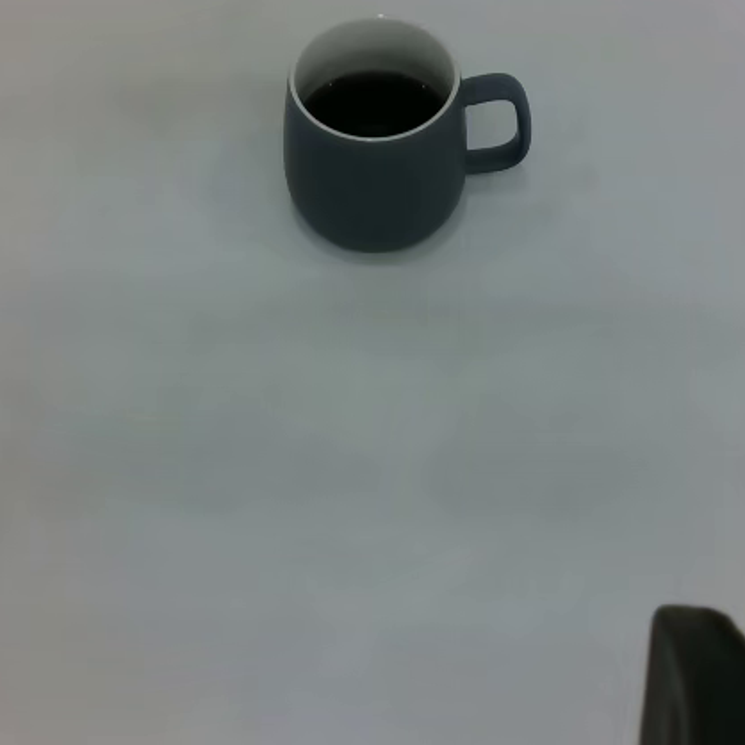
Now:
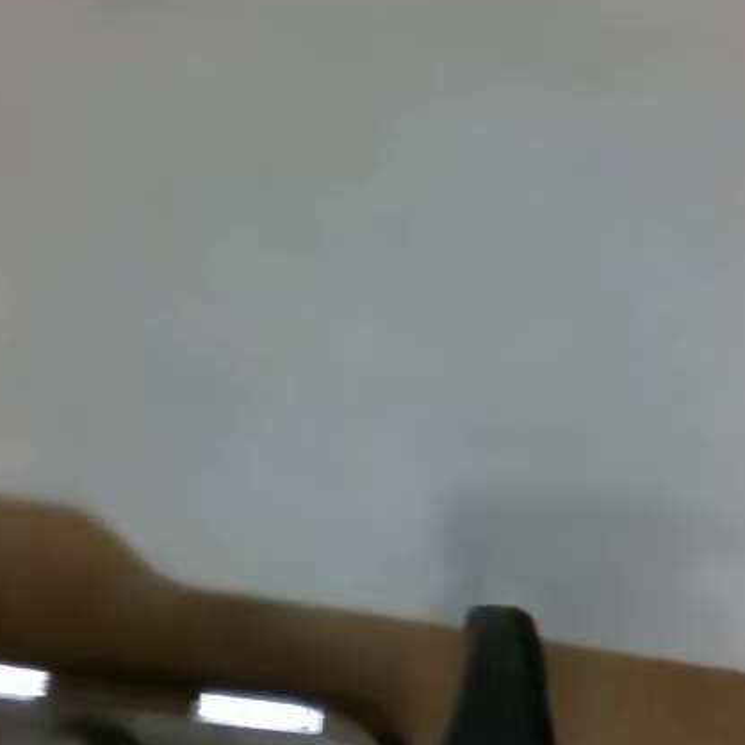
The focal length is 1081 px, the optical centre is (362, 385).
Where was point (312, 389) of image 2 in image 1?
[216, 641]
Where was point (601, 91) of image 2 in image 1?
[455, 359]
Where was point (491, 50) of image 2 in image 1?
[356, 335]
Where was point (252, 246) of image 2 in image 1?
[152, 513]
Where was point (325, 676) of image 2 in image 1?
out of view
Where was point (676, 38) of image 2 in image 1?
[510, 314]
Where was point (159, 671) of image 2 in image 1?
out of view
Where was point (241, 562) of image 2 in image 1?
out of view
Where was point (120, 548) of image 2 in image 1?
out of view
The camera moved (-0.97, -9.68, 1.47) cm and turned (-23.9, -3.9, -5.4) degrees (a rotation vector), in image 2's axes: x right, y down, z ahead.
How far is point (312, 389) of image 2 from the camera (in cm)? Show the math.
Same point in image 1: (216, 641)
Lens distortion: small
With the camera's turn undone = (216, 641) rotated by (23.9, 3.9, 5.4) degrees = (290, 172)
Shift in y = 172 - 389 = -217 px
Pixels from centre = 172 - 385 = -213 px
Depth = (focal length * move down - pixels from centre * move ahead) / shift = (1081 * (-9.68) - (-213) * 1.47) / (-217) = (-10464.08 - (-313.11)) / (-217) = -10150.97 / (-217) = 46.8 cm
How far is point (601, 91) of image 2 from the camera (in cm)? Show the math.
Same point in image 1: (455, 359)
Lens distortion: small
With the camera's turn undone = (455, 359) rotated by (23.9, 3.9, 5.4) degrees = (570, -113)
Shift in y = -113 - 91 = -204 px
Pixels from centre = -113 - 385 = -498 px
Depth = (focal length * move down - pixels from centre * move ahead) / shift = (1081 * (-9.68) - (-498) * 1.47) / (-204) = (-10464.08 - (-732.06)) / (-204) = -9732.02 / (-204) = 47.7 cm
